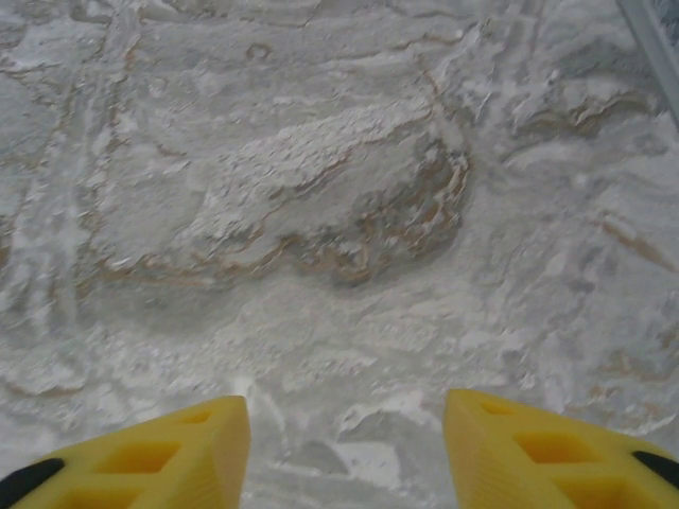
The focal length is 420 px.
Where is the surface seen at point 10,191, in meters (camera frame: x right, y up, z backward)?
(-0.178, 0.034, -0.221)

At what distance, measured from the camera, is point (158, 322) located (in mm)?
208

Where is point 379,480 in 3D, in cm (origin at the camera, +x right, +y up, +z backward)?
(1.8, -10.7, -19.6)

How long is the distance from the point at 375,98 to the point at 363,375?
0.157 m

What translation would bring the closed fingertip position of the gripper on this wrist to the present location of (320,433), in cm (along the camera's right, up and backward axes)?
(-1.1, -5.1, -10.6)

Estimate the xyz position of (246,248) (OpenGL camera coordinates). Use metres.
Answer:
(-0.050, 0.003, -0.219)

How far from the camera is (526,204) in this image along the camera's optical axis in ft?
0.759

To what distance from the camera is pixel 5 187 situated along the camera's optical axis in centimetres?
22.1

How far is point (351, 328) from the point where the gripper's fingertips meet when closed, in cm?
11.8

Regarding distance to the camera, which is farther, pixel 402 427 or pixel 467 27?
pixel 467 27

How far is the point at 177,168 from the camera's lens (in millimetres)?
228

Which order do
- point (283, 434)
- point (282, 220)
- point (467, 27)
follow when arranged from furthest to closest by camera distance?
point (467, 27) → point (282, 220) → point (283, 434)

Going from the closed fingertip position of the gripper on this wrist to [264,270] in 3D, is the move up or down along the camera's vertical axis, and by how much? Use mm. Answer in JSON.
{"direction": "up", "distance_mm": 27}

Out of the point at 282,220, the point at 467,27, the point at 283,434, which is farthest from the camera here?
the point at 467,27

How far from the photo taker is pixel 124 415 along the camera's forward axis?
198 mm

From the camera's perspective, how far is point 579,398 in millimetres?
208

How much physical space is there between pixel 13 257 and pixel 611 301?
0.316 meters

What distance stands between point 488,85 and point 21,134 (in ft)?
0.887

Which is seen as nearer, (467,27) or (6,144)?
(6,144)

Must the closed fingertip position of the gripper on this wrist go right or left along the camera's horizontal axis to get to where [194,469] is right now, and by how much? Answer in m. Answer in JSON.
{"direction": "left", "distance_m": 0.024}

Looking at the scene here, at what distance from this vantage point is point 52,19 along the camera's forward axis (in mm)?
247

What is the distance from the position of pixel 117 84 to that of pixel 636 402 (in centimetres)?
33.2

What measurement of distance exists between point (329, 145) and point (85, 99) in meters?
0.143

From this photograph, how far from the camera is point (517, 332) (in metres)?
0.215

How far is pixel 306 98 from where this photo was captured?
9.51 inches

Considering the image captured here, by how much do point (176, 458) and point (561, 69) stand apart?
289 mm

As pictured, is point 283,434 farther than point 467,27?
No
